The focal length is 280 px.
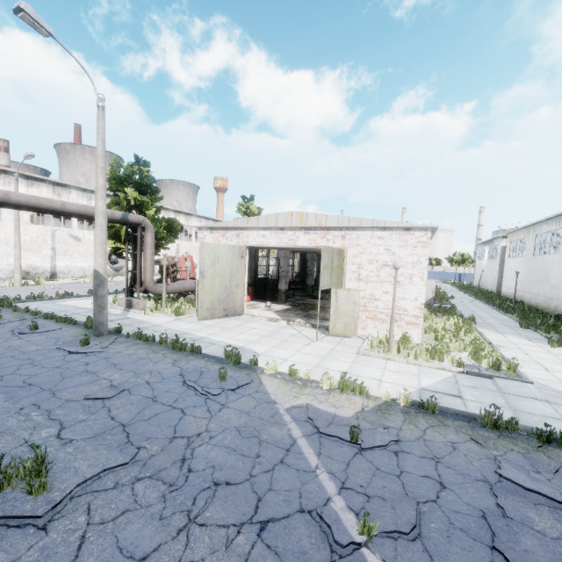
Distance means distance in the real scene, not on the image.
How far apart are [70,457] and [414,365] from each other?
9296 mm

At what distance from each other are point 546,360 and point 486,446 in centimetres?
836

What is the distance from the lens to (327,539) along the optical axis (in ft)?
11.1

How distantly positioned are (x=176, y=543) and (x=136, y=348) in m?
7.57

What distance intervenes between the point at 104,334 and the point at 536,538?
1253 centimetres

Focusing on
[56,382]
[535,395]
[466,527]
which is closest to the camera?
[466,527]

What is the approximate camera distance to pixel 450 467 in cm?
471

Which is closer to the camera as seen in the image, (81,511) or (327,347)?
(81,511)

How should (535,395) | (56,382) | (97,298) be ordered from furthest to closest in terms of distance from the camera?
(97,298) → (535,395) → (56,382)

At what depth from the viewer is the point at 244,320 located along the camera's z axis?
14805 millimetres

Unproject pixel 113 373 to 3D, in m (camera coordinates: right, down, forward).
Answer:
(-4.55, 2.52, 7.64)

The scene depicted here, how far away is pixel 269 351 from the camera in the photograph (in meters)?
10.1

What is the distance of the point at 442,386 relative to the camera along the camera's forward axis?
7.82 meters

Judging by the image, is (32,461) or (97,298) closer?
(32,461)

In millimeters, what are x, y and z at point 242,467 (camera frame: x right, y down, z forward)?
(-607, 2968, 4469)

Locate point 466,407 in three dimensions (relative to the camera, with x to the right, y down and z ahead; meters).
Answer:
(4.50, 3.05, 6.81)

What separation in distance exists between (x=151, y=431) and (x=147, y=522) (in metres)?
1.93

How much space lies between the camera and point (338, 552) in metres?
3.24

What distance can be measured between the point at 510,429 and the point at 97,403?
28.6 feet

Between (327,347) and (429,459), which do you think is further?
(327,347)

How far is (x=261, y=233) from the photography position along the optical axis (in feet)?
50.1

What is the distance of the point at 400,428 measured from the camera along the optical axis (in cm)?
579

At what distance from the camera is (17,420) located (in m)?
5.38
